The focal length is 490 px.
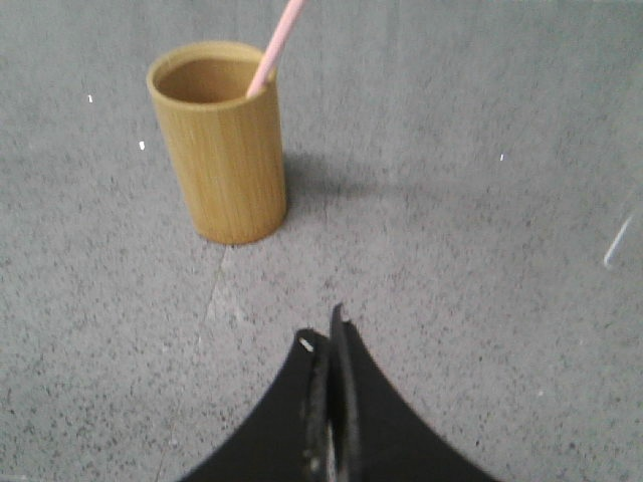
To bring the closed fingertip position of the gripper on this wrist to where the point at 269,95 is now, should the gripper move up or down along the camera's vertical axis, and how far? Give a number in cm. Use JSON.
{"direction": "up", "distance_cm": 11.6}

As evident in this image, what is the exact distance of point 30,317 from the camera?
0.35 m

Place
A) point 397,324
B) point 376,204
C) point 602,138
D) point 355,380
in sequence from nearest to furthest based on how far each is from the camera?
1. point 355,380
2. point 397,324
3. point 376,204
4. point 602,138

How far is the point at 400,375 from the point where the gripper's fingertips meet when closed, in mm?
213

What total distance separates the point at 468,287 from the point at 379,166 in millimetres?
144

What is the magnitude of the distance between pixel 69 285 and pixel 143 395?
0.11 m

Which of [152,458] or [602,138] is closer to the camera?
[152,458]

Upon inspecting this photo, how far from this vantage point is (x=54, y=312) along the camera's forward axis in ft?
1.16

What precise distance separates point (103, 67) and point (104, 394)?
40.4cm

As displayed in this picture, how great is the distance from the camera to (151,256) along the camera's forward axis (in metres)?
0.39

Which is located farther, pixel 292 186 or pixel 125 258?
pixel 292 186

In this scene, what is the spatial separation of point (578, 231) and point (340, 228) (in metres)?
0.18

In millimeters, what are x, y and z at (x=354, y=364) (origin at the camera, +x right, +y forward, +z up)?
(7, 93, -25)

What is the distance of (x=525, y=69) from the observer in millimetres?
544

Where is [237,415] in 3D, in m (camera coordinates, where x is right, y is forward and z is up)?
(-0.049, 0.302, -0.113)

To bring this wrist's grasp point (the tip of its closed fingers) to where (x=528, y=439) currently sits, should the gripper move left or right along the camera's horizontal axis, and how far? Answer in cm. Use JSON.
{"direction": "right", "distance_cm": 11.8}

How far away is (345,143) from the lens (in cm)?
47.0

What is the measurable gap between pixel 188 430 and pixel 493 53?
50.3 cm

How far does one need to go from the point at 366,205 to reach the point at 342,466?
1.100ft

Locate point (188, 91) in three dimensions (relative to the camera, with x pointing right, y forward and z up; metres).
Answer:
(-0.093, 0.354, 0.098)

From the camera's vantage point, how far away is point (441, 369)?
1.039ft

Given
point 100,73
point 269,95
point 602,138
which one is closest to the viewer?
point 269,95

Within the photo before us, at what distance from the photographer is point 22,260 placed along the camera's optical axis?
15.20 inches

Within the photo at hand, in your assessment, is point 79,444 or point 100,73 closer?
point 79,444

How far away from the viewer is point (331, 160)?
454 mm

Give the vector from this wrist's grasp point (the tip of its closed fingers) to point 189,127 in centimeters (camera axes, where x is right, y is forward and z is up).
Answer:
(-8.2, 18.7, 9.5)

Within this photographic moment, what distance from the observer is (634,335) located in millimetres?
328
